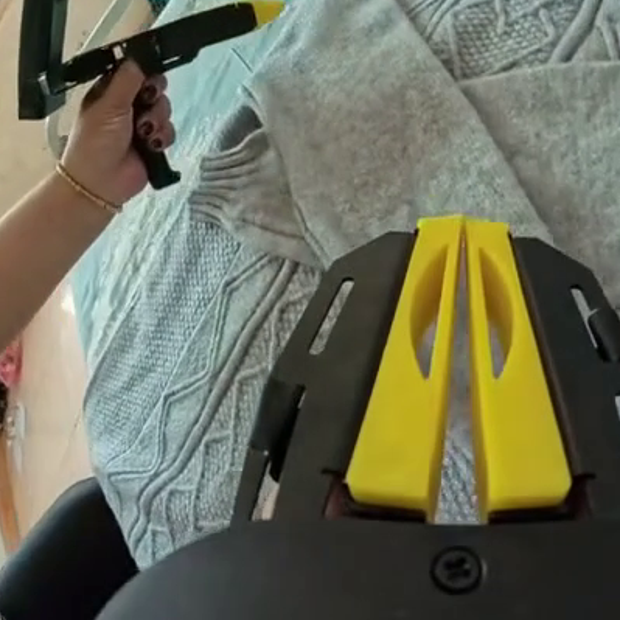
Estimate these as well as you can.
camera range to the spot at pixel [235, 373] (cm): 34.9
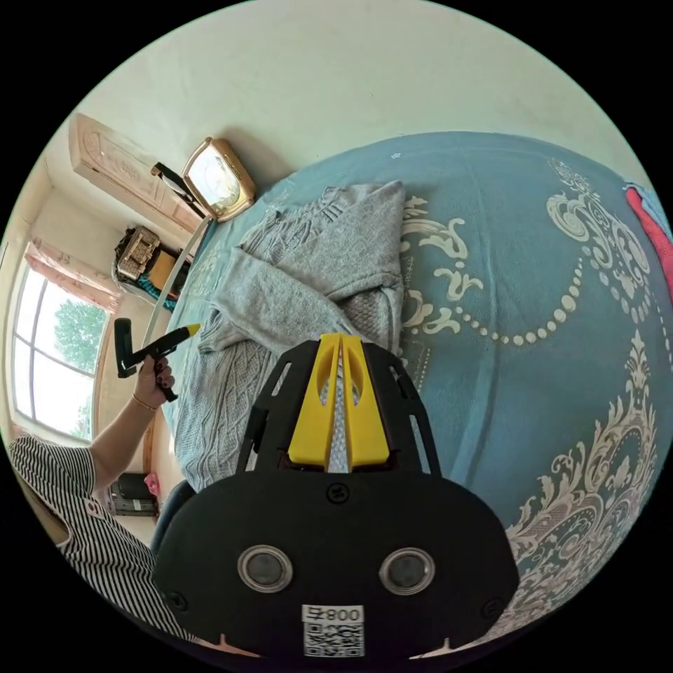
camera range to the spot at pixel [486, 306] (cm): 17.3
